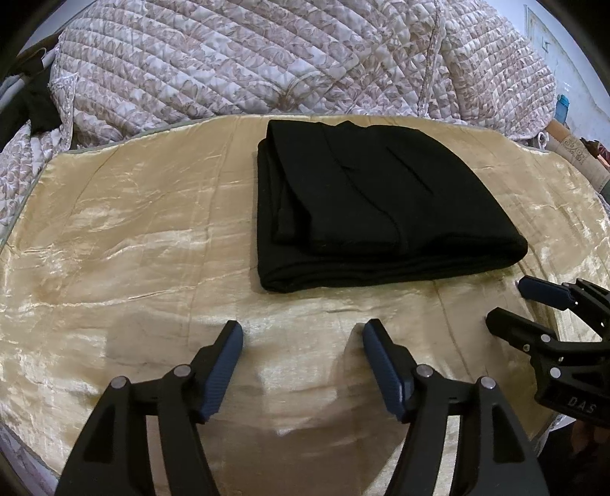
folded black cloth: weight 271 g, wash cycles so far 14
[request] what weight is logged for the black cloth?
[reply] 271 g
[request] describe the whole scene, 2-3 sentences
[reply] A wrist-type camera looks over two black gripper fingers at a folded black cloth item on a shiny gold sheet. Pale quilted fabric with a printed pattern is bunched up along the back. Part of another black gripper marked DAS reaches in from the right, and there's some clutter at the far right edge.
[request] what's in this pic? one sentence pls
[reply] A folded black garment or cloth lies on a shiny gold surface, with black gripper fingers in the foreground and quilted patterned fabric behind.
[request] Guess how far the gold satin cloth at (133, 236) is from the lens. No need to be exact.
[reply] Roughly 6 in
[request] Please report the distance between the lens and the point at (361, 184). No need to be exact.
[reply] Roughly 6 in
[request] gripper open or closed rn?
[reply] The gripper in front is open.
